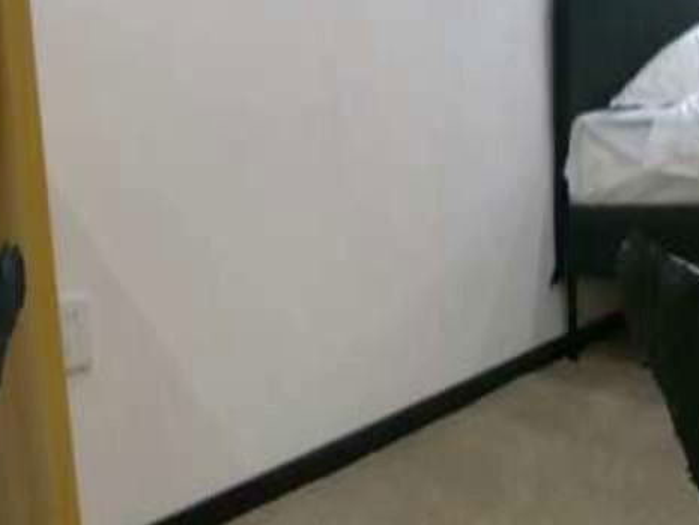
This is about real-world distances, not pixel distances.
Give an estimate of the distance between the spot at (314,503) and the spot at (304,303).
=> about 1.0ft
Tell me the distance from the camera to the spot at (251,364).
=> about 4.6ft
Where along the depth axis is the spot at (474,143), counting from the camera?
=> about 6.0ft
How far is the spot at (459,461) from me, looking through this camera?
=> about 5.2ft
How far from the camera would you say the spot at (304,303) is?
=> about 4.9ft
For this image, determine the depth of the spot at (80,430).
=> about 3.8ft
